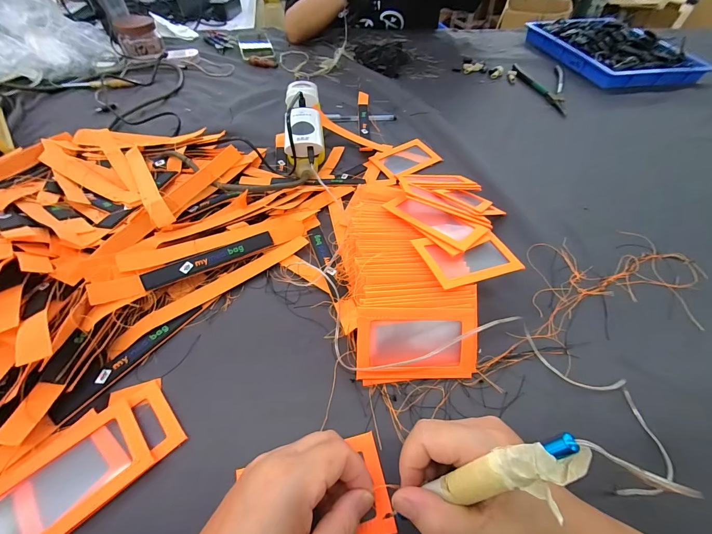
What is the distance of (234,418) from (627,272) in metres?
0.446

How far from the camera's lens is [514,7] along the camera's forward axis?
81.45 inches

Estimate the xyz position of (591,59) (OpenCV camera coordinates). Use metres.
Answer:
(0.530, -0.468, 0.695)

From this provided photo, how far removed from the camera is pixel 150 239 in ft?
1.123

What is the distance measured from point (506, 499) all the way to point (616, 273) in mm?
314

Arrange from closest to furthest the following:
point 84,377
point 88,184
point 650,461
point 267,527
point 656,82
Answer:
point 267,527
point 650,461
point 84,377
point 88,184
point 656,82

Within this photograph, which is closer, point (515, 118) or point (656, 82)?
point (515, 118)

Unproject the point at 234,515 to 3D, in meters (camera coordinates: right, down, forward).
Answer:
(-0.065, 0.132, 0.164)

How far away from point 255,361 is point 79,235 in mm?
217

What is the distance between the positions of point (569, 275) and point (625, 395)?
133 millimetres

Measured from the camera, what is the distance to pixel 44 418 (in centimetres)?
24.4

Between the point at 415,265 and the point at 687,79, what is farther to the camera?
the point at 687,79

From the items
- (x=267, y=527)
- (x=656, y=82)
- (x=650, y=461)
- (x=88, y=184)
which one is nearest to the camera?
(x=267, y=527)

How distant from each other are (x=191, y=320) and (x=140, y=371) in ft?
0.198

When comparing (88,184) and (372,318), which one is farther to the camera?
(88,184)

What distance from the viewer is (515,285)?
353 mm

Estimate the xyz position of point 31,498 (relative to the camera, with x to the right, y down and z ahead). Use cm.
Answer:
(-22.9, 16.4, 21.8)

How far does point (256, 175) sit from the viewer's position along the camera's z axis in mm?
455

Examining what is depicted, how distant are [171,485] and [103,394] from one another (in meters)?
0.104

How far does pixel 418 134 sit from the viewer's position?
55.5cm

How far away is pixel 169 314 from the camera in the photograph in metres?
0.313

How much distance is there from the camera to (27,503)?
0.216 metres

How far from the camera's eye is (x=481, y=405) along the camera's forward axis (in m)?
0.267
